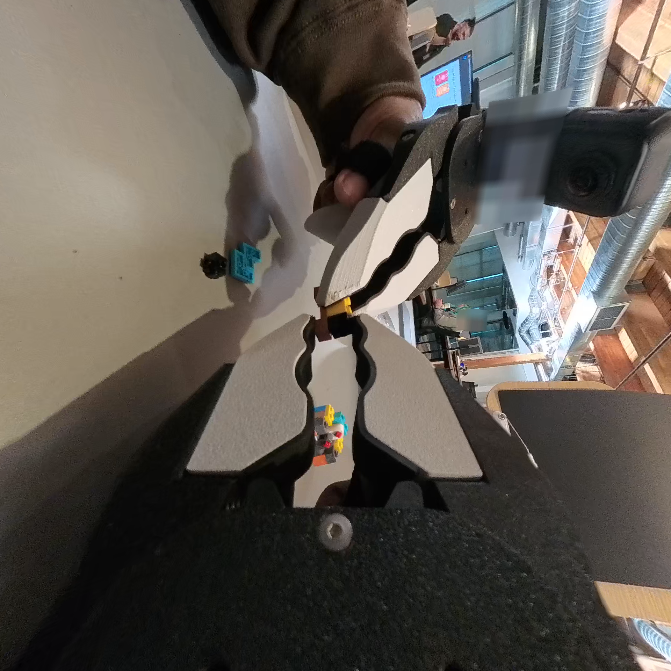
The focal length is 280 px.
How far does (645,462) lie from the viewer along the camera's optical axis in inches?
18.44

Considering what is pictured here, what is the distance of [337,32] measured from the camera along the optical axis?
6.62 inches

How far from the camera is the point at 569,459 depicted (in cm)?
48.3

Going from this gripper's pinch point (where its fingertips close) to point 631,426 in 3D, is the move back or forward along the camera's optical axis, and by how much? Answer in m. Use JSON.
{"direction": "forward", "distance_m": 0.353}

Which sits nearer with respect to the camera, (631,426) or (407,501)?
(407,501)

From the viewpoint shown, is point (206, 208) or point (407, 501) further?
point (206, 208)

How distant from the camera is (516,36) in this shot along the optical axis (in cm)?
430.1

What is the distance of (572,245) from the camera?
15.389ft

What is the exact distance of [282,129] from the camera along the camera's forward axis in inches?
10.01

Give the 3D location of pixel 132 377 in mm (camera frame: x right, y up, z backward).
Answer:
(-77, -16, -106)

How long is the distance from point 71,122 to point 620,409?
0.768 m

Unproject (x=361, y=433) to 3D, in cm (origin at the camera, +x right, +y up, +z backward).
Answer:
(0.7, -2.5, -7.2)

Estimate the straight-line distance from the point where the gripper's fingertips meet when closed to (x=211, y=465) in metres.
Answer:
0.093

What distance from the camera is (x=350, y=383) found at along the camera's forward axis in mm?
303

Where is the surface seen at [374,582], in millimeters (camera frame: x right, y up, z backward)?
(6, -39, -44)

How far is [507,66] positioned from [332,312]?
6986mm

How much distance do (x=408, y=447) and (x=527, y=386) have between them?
2.004 ft

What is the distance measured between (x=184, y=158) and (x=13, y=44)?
0.061 metres

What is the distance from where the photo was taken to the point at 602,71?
3.305 metres

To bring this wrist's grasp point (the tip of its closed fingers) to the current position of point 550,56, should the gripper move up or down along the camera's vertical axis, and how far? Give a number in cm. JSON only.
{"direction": "up", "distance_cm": 362.1}

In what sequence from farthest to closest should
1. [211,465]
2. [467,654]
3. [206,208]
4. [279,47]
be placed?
[279,47] > [206,208] > [211,465] > [467,654]

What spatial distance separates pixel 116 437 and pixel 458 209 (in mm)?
207

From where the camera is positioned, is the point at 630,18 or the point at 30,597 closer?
the point at 30,597

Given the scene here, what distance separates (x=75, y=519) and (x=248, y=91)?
273mm

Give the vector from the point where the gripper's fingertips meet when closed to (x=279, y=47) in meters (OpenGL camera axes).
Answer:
(-0.036, 0.176, -0.036)

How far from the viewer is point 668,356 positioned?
331.1cm

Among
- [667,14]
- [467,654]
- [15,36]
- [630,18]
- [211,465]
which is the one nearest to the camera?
[467,654]
